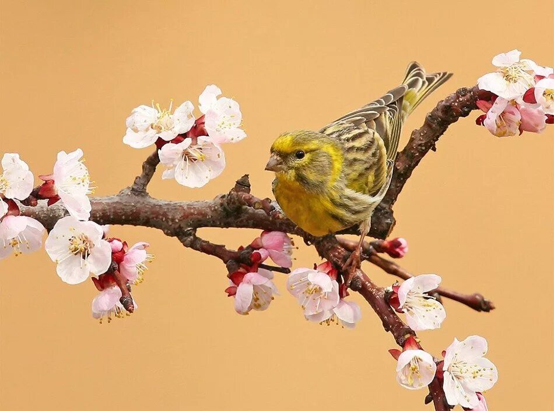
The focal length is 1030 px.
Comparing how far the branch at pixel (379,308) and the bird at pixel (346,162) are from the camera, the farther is the bird.
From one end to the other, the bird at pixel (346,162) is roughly 0.109 m.
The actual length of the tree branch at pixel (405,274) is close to 0.083 m.
